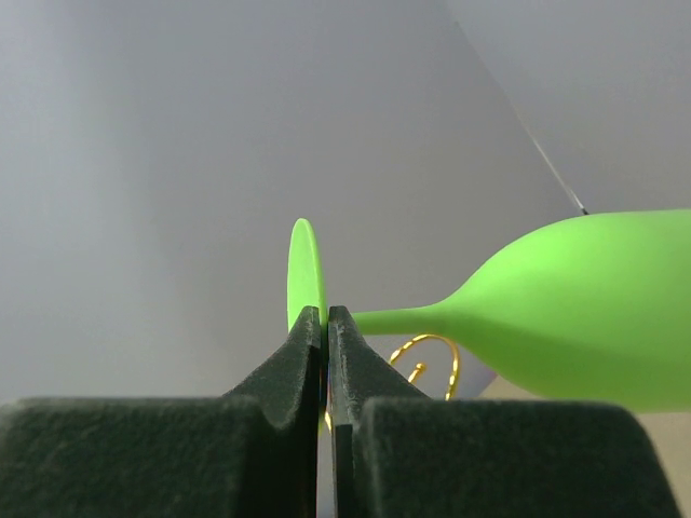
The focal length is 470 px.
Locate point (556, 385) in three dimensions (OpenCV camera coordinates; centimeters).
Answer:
(7.3, 4.4, 16.2)

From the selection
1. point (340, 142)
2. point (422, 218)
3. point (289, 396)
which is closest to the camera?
point (289, 396)

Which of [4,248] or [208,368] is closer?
[4,248]

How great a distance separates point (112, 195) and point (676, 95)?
545 mm

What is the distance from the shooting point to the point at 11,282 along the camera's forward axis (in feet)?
1.612

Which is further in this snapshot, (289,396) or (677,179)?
(677,179)

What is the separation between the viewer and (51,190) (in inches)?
18.92

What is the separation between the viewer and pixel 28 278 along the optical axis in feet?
1.626

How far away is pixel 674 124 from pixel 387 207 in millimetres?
298

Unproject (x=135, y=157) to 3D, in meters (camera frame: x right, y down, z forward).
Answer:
(-0.225, -0.109, 0.496)

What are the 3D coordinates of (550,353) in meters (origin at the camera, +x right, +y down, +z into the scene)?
(0.068, 0.031, 0.157)

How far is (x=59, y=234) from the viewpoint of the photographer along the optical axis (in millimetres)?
493

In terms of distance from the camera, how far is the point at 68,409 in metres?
0.033

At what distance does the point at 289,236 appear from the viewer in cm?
56.5

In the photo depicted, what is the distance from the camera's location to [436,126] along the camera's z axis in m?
0.582

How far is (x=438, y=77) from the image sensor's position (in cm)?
56.7

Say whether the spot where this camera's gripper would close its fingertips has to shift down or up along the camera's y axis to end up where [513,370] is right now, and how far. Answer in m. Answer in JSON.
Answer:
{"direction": "down", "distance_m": 0.022}

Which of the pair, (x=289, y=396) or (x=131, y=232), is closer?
(x=289, y=396)

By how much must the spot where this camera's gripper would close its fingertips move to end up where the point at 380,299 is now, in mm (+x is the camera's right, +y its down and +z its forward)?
(52, 36, 471)

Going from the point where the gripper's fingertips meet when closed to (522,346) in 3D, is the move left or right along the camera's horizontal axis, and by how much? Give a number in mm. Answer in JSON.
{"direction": "right", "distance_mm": 66}

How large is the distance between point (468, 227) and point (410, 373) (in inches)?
8.55

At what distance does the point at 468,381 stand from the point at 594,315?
56.4cm

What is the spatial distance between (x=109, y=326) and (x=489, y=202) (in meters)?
0.499

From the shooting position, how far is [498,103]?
59.9 cm

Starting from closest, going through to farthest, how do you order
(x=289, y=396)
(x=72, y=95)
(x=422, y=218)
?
(x=289, y=396), (x=72, y=95), (x=422, y=218)

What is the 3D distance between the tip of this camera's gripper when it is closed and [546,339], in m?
0.074

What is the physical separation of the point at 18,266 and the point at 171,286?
0.159m
